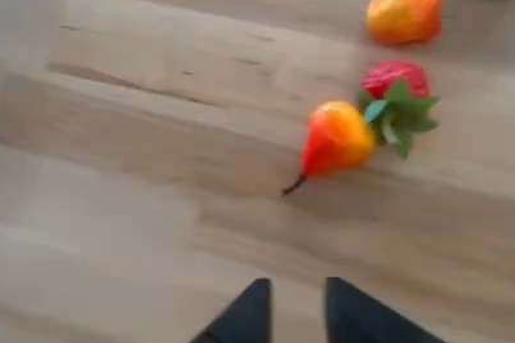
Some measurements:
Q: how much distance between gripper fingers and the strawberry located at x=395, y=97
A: roughly 10.4 centimetres
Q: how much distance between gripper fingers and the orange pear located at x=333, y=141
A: roughly 8.7 centimetres
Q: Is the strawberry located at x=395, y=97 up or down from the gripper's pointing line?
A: up
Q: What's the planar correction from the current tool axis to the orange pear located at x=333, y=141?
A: 1.9 centimetres to the right, 2.5 centimetres up
